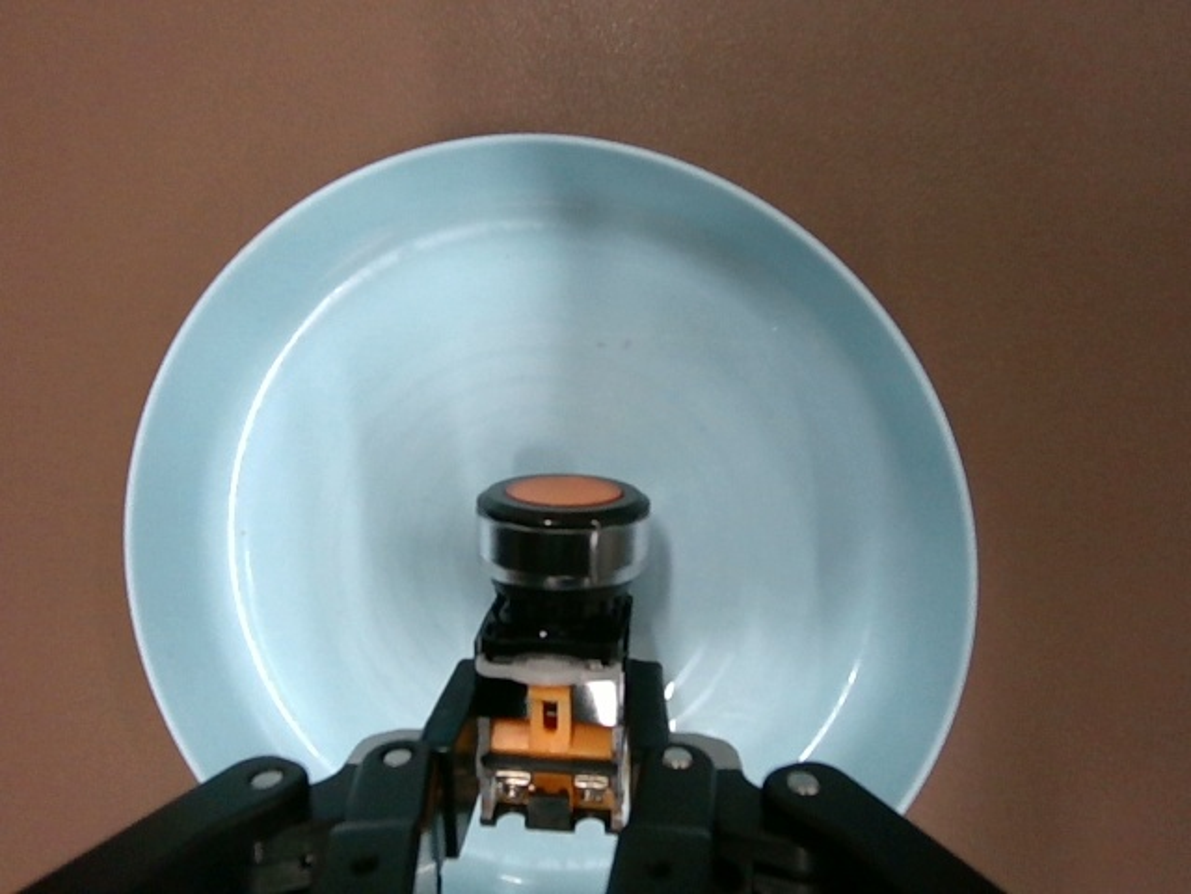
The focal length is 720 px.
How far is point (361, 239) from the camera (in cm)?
15.6
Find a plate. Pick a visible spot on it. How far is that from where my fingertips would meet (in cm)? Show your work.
Where the fingertips would meet: pixel (556, 727), depth ≈ 16.4 cm
Plate: pixel (490, 308), depth ≈ 16.3 cm
Ahead = object depth - fingertip depth = 16.3 - 16.4 = -0.1 cm
Right of the fingertips ≈ -1.5 cm
Down from the fingertips ≈ -9.5 cm
Distance = √(ahead² + right² + down²) = √((-0.1)² + (-1.5)² + (-9.5)²) = 9.6 cm
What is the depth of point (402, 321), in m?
0.165
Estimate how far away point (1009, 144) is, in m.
0.150
